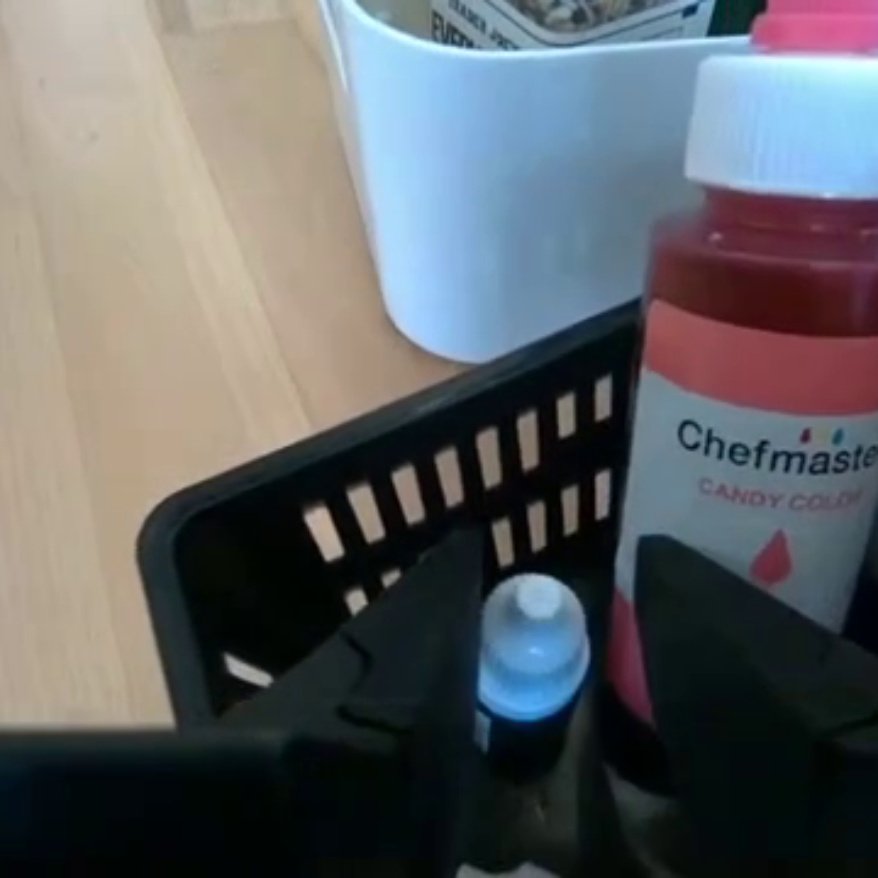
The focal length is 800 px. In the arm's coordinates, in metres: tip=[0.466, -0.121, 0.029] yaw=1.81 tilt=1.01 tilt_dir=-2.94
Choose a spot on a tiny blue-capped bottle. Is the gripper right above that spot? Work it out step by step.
Tiny blue-capped bottle: at (532, 640)
Spot straight below the gripper: (566, 575)
Error right in the picture ≈ -0.005 m
Error up in the picture ≈ -0.009 m
Picture right, in the arm's axes = (cos(yaw), sin(yaw)) = (cos(1.81), sin(1.81)) = (-0.237, 0.972)
Picture up, in the arm's axes = (-sin(yaw), cos(yaw)) = (-0.972, -0.237)
Move = error right × picture right + error up × picture up = -0.005 × (-0.237, 0.972) + (-0.009) × (-0.972, -0.237) = (0.010, -0.003) m
Target = tip + move = (0.466, -0.121) + (0.010, -0.003) = (0.476, -0.124) m
Distance to move = √(0.010² + (-0.003)²) = 0.010 m
Lined up (within 0.02 m)? 0.010 < 0.02, so yes
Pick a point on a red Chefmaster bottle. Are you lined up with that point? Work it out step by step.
Red Chefmaster bottle: at (767, 367)
Spot straight below the gripper: (566, 575)
Error right in the picture ≈ 0.020 m
Error up in the picture ≈ 0.012 m
Picture right, in the arm's axes = (cos(yaw), sin(yaw)) = (cos(1.81), sin(1.81)) = (-0.237, 0.972)
Picture up, in the arm's axes = (-sin(yaw), cos(yaw)) = (-0.972, -0.237)
Move = error right × picture right + error up × picture up = 0.020 × (-0.237, 0.972) + 0.012 × (-0.972, -0.237) = (-0.016, 0.017) m
Target = tip + move = (0.466, -0.121) + (-0.016, 0.017) = (0.450, -0.104) m
Distance to move = √((-0.016)² + 0.017²) = 0.023 m
Lined up (within 0.02 m)? 0.023 ≥ 0.02, so no
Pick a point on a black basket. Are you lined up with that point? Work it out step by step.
Black basket: at (347, 549)
Spot straight below the gripper: (566, 575)
Error right in the picture ≈ -0.032 m
Error up in the picture ≈ 0.007 m
Picture right, in the arm's axes = (cos(yaw), sin(yaw)) = (cos(1.81), sin(1.81)) = (-0.237, 0.972)
Picture up, in the arm's axes = (-sin(yaw), cos(yaw)) = (-0.972, -0.237)
Move = error right × picture right + error up × picture up = -0.032 × (-0.237, 0.972) + 0.007 × (-0.972, -0.237) = (0.001, -0.033) m
Target = tip + move = (0.466, -0.121) + (0.001, -0.033) = (0.467, -0.154) m
Distance to move = √(0.001² + (-0.033)²) = 0.033 m
Lined up (within 0.02 m)? 0.033 ≥ 0.02, so no
